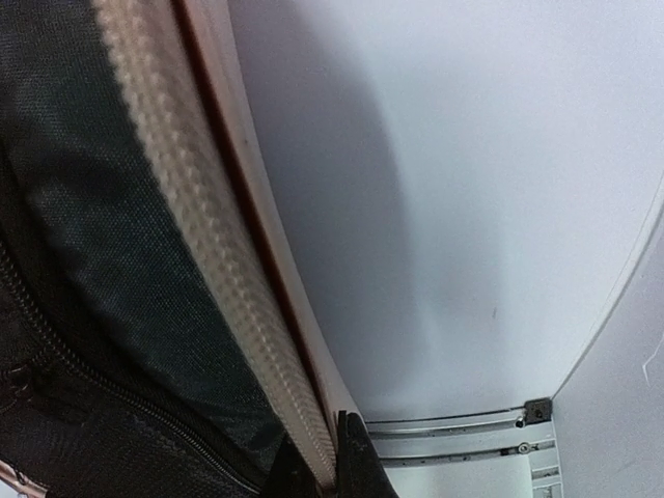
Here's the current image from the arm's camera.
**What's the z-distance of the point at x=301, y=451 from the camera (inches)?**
2.8 inches

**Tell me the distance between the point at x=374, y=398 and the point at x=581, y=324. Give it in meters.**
0.195 meters

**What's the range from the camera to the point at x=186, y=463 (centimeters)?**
16.4 centimeters

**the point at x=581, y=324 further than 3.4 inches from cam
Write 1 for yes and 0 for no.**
1

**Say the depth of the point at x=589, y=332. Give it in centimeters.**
21.2 centimeters

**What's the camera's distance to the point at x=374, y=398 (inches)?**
12.4 inches

